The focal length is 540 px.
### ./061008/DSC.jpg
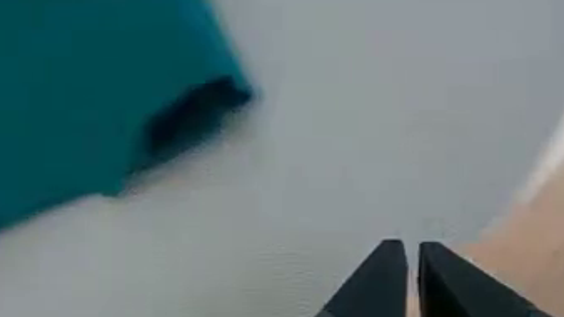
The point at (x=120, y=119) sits 0.17 m from the camera.
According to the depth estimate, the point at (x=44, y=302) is 0.17 m from the camera.
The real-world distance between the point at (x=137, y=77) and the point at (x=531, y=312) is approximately 0.13 m.
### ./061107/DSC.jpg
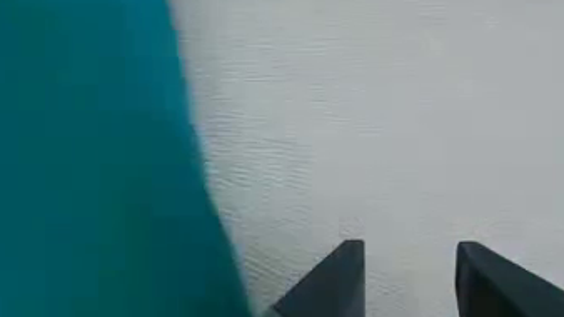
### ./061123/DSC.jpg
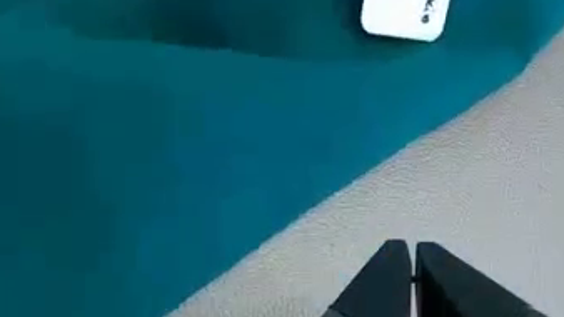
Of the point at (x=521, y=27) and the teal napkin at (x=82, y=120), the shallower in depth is the teal napkin at (x=82, y=120).
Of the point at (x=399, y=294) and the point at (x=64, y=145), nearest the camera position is the point at (x=399, y=294).
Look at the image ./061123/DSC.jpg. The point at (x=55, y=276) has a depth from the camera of 0.13 m.
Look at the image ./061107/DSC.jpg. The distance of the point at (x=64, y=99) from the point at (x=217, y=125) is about 0.04 m.
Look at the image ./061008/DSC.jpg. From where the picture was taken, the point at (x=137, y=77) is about 0.17 m away.
